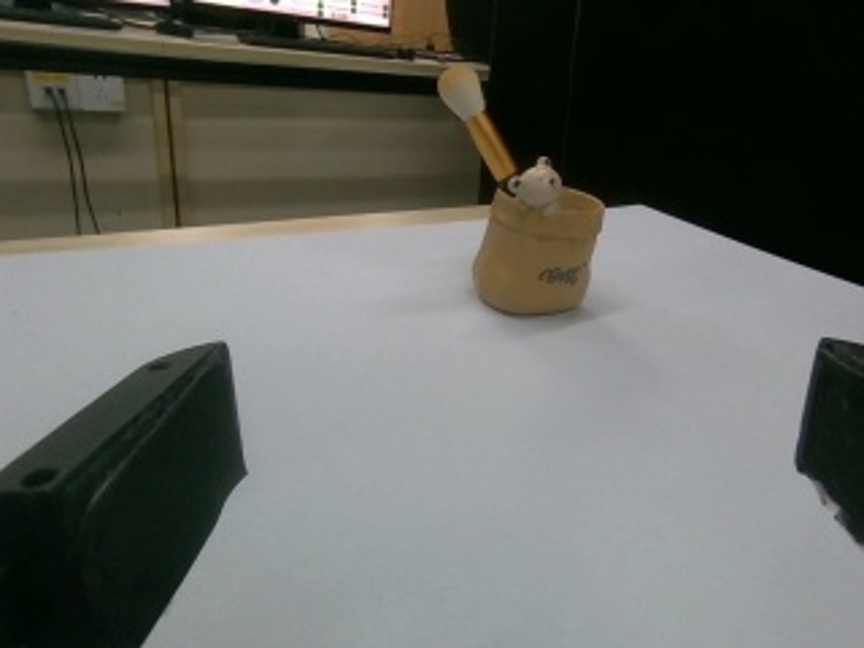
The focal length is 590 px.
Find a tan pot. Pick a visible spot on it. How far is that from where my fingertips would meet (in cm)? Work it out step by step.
Where the fingertips would meet: at (512, 357), depth ~ 11.2 cm
Tan pot: at (535, 249), depth ~ 38.1 cm
Ahead = object depth - fingertip depth = 38.1 - 11.2 = 26.9 cm
Right of the fingertips ~ 4.1 cm
Down from the fingertips ~ -5.4 cm
Distance = sqrt(ahead**2 + right**2 + down**2) = sqrt(26.9**2 + 4.1**2 + (-5.4)**2) = 27.7 cm
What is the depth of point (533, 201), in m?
0.363
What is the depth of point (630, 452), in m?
0.281
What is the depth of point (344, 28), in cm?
185.5
